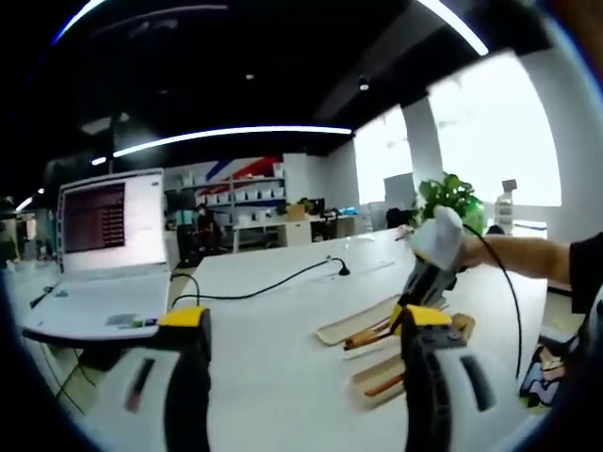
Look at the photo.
Guess how far the spot at pixel x=355, y=257 is from the lens. Don't use digits.
=> Three feet
Guess how far the case at pixel x=350, y=324 is from the lens. Don't use digits.
=> One foot
Guess how far the spot at pixel x=244, y=328 is from the lens. Don't use digits.
=> One foot
Guess how far the spot at pixel x=362, y=196 is from the lens. Don't use digits.
=> Fourteen feet
Guess how far the spot at pixel x=405, y=148 is from the lens. Don't use digits.
=> Nine feet
Guess how far the spot at pixel x=368, y=197 is from the lens. Don't use digits.
=> Thirteen feet
From this vantage point, how far off is the spot at pixel x=300, y=183? Don't use digits.
=> Seventeen feet
